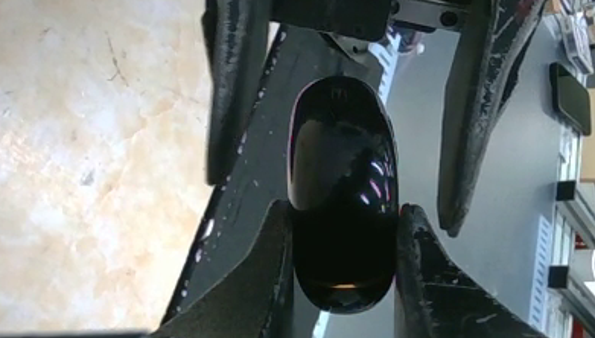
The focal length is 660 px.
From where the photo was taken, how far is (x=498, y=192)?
720 mm

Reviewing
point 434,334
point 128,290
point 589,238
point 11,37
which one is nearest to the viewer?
point 434,334

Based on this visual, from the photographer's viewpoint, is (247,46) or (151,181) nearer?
(247,46)

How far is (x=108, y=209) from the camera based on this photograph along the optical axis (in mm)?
365

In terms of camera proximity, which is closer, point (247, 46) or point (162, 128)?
point (247, 46)

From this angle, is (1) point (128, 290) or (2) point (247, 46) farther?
(1) point (128, 290)

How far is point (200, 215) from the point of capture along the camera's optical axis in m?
0.413

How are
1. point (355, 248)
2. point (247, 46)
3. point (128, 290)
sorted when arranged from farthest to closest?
point (128, 290) → point (247, 46) → point (355, 248)

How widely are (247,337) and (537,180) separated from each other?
0.798m

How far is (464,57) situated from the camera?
169 millimetres

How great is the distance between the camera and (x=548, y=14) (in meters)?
0.901

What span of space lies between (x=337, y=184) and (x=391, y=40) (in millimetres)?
489

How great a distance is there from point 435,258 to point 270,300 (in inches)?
1.32

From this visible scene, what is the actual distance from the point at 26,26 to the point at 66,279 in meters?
0.129

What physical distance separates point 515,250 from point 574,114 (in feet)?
0.953

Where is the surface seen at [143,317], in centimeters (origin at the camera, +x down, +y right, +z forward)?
(8.1, -8.4, 37.6)

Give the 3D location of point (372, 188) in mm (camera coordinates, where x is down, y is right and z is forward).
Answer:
(4, 14, 125)

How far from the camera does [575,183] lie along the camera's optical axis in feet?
2.777

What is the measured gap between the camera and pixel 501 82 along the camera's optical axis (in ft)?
0.519

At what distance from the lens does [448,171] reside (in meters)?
0.161

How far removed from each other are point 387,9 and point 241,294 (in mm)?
134

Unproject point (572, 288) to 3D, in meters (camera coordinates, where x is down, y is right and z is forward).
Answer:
(0.149, 0.344, 0.802)

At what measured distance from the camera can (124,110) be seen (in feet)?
1.243
